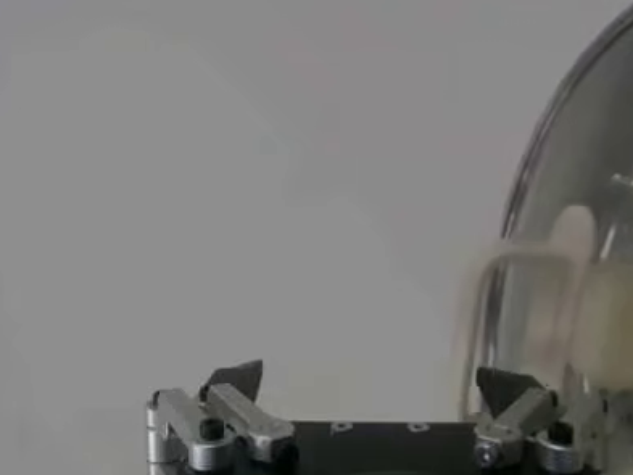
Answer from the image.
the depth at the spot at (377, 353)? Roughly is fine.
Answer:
0.53 metres.
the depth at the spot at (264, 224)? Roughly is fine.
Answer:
0.51 metres.
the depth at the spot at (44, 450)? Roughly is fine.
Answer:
0.55 metres.
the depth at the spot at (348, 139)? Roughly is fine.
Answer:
0.50 metres.
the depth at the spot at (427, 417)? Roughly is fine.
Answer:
0.54 metres.
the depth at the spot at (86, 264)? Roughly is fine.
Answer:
0.52 metres.
